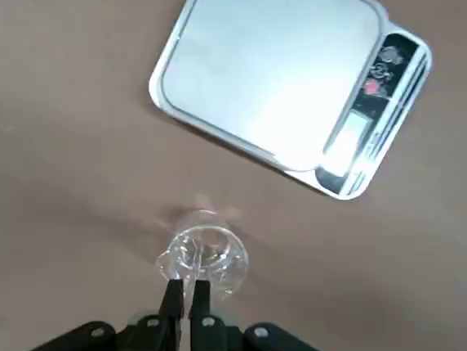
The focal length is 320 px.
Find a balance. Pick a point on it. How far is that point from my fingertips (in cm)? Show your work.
Where the fingertips would meet: pixel (190, 297), depth: about 15.6 cm
Balance: pixel (271, 84), depth: about 24.4 cm
Forward = object depth - fingertip depth = 24.4 - 15.6 = 8.8 cm
Right of the fingertips: about 5.8 cm
Down from the fingertips: about -13.5 cm
Straight-line distance = sqrt(forward^2 + right^2 + down^2) = sqrt(8.8^2 + 5.8^2 + (-13.5)^2) = 17.1 cm
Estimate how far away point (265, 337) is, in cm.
9.9
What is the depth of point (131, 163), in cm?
28.1
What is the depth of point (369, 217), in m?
0.30
